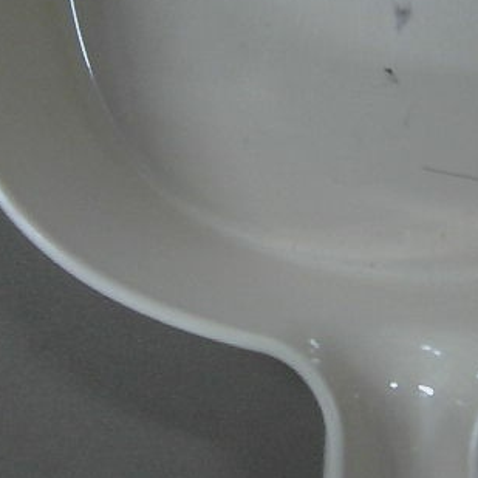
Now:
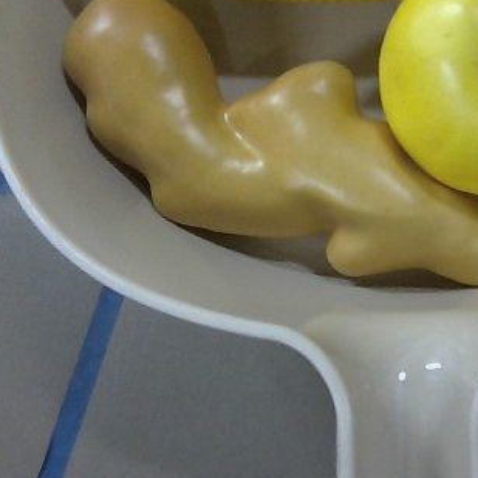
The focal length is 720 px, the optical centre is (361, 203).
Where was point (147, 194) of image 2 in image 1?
out of view
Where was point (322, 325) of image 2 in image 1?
moved
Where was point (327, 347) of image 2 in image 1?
moved
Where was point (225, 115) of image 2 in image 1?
out of view
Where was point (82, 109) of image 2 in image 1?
out of view
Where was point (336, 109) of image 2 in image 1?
out of view
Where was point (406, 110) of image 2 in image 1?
out of view
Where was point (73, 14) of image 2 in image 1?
out of view
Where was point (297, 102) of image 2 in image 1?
out of view
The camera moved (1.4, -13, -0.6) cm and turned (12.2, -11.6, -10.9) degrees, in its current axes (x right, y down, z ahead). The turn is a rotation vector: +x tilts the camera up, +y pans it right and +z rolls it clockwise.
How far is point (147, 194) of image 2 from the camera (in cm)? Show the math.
In image 1: out of view, so can't triangulate
Estimated depth ~ 19.4 cm
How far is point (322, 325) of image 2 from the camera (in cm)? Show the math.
In image 1: it moved, so can't triangulate
Estimated depth ~ 14.5 cm
